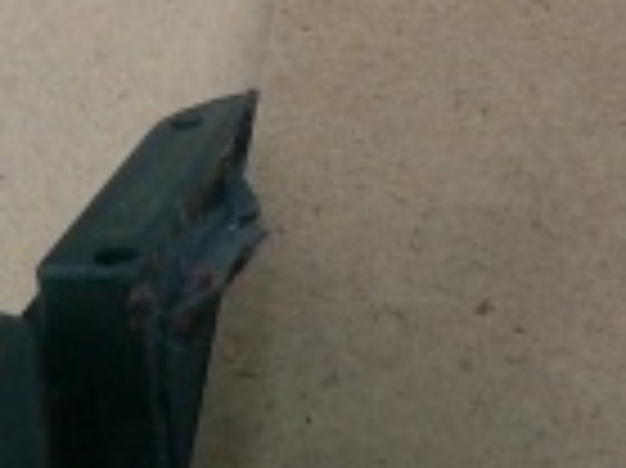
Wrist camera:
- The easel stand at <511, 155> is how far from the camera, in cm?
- 8.6 cm.
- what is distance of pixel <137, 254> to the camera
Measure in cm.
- 7.1 cm.
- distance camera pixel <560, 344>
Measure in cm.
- 7.5 cm.
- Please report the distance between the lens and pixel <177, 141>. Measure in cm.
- 8.7 cm.
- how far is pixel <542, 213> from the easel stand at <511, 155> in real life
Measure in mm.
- 7 mm.
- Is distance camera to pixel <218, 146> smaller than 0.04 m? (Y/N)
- N.
